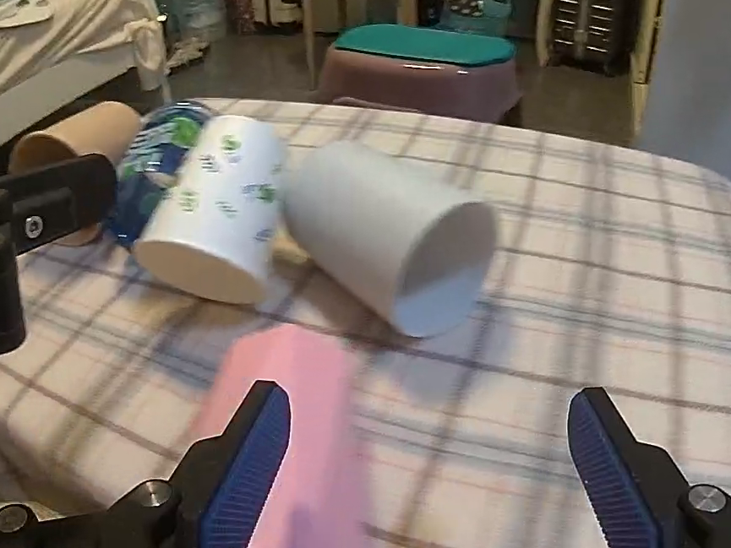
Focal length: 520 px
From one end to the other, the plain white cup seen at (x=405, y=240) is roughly 0.112m.
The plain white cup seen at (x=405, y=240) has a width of 0.065m.
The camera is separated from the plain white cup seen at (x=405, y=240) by 0.212m.
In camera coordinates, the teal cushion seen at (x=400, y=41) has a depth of 0.836m.
